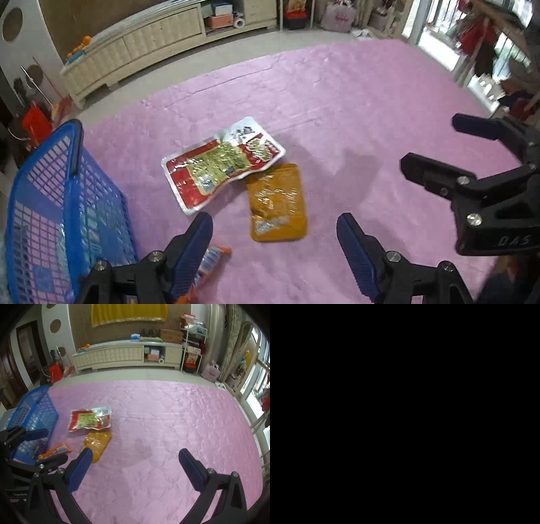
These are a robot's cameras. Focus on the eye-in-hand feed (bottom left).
> camera to the long cream cabinet at x=118, y=355 distance pls
(in inches) Reply in plain English.
The depth of the long cream cabinet at x=118, y=355 is 48.4 inches.
> I'd like the distance from the camera to the metal shelf rack at x=184, y=354. (in inches) Reply in plain English.
The metal shelf rack at x=184, y=354 lies at roughly 44.7 inches from the camera.
> Please tell me the depth of the orange stick packet at x=56, y=451 as seen from the camera. (in inches) Reply in plain English.
The range from the camera to the orange stick packet at x=56, y=451 is 7.9 inches.
> Any idea how far the spot at x=148, y=426 is from the red bucket at x=55, y=372 (inches)? Reply in plain English.
The distance separating the spot at x=148, y=426 and the red bucket at x=55, y=372 is roughly 76.0 inches.
> Can you see whether the yellow-orange pouch at x=98, y=444 or the red bucket at x=55, y=372 is farther from the camera? Reply in plain English.
Comparing the red bucket at x=55, y=372 and the yellow-orange pouch at x=98, y=444, the more distant object is the red bucket.
> Is the spot at x=185, y=392 or is the pink quilted mat at x=168, y=422 the farther one from the camera? Reply in plain English.
Seen from the camera, of the spot at x=185, y=392 and the pink quilted mat at x=168, y=422 the further one is the spot at x=185, y=392.
> depth of the spot at x=148, y=426
(in inches) Reply in plain English.
The camera's distance to the spot at x=148, y=426 comes out to 10.6 inches.
> How far away from the viewer does the spot at x=157, y=423 sit (inches)? Reply in plain English.
Measured from the camera, the spot at x=157, y=423 is 10.7 inches away.
